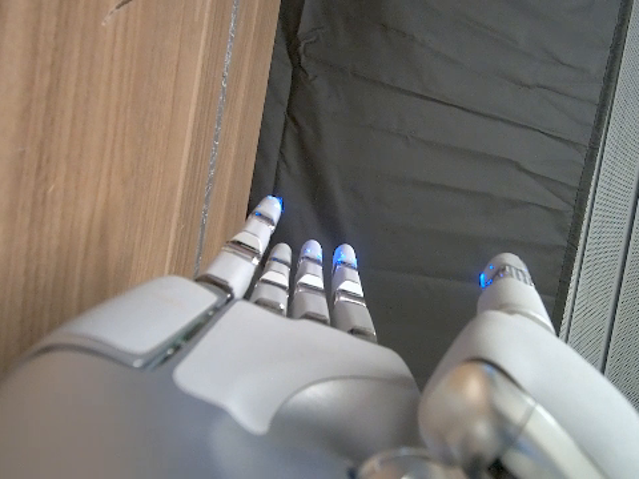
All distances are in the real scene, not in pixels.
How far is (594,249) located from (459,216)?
3.426 feet

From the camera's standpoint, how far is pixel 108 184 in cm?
20.4

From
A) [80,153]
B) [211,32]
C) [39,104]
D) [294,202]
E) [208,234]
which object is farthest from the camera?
[294,202]

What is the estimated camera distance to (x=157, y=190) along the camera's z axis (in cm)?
26.6

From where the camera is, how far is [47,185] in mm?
159

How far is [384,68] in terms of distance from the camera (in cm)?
66.4

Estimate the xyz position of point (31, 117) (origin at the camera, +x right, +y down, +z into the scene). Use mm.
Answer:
(-128, -50, 146)

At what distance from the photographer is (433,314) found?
0.695 meters

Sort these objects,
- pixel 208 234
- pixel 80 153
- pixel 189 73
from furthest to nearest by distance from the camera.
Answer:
1. pixel 208 234
2. pixel 189 73
3. pixel 80 153

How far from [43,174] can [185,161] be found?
0.528 ft

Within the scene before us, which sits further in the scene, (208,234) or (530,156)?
(530,156)

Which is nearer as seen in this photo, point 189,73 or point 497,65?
point 189,73

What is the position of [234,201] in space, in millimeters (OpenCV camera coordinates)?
(-144, -60, 531)

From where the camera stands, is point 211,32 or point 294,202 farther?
point 294,202

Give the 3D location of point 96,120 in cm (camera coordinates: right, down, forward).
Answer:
(-12.7, -6.3, 18.4)

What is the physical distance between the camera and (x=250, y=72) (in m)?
0.501

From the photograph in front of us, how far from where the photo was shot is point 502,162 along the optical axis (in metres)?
0.691

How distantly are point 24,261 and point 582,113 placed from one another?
1.016 meters

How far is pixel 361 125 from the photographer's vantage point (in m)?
0.665

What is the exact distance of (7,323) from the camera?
5.87 inches

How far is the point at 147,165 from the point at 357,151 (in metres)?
0.494

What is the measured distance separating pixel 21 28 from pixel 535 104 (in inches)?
34.90

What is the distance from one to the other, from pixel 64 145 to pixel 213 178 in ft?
0.777
